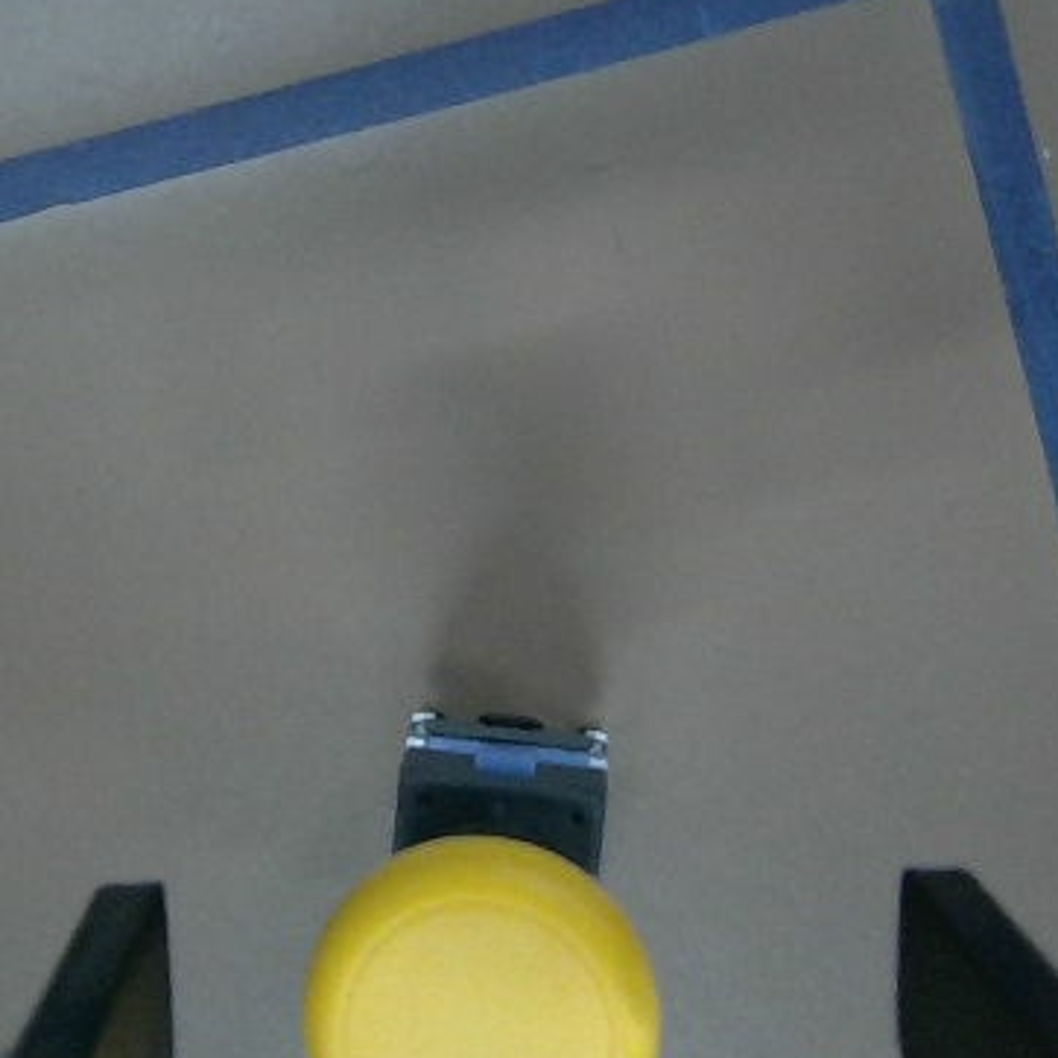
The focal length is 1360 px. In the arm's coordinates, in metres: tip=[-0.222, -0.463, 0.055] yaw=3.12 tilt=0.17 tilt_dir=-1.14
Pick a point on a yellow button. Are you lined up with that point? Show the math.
Yellow button: pixel (483, 1003)
Where the gripper would land: (526, 924)
Offset right in the image ≈ -0.006 m
Offset up in the image ≈ -0.008 m
Image right, in the arm's axes = (cos(yaw), sin(yaw)) = (cos(3.12), sin(3.12)) = (-1.000, 0.022)
Image up, in the arm's axes = (-sin(yaw), cos(yaw)) = (-0.022, -1.000)
Move = offset right · image right + offset up · image up = -0.006 · (-1.000, 0.022) + (-0.008) · (-0.022, -1.000) = (0.006, 0.008) m
New position = tip + move = (-0.222, -0.463) + (0.006, 0.008) = (-0.216, -0.455) m
Length of the move = √(0.006² + 0.008²) = 0.010 m
Lined up (within 0.02 m)? 0.010 < 0.02, so yes
